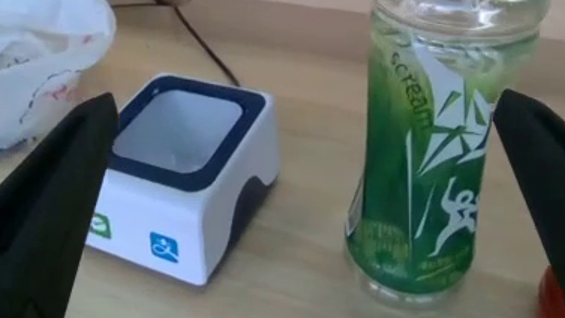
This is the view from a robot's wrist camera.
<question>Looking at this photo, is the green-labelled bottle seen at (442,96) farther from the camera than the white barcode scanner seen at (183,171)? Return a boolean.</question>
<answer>false</answer>
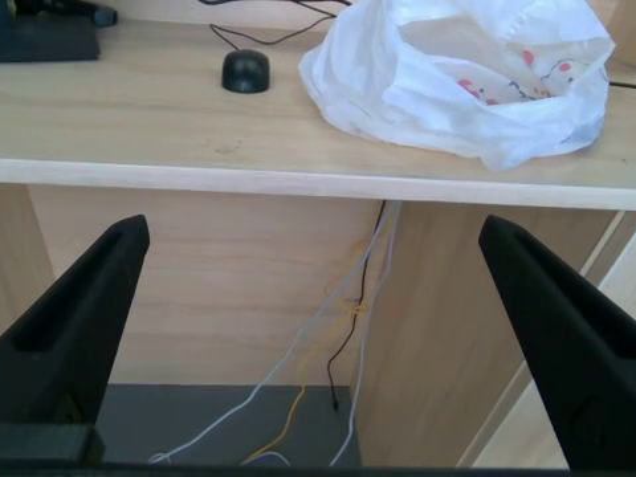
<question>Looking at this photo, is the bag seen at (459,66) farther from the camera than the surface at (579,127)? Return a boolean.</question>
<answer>true</answer>
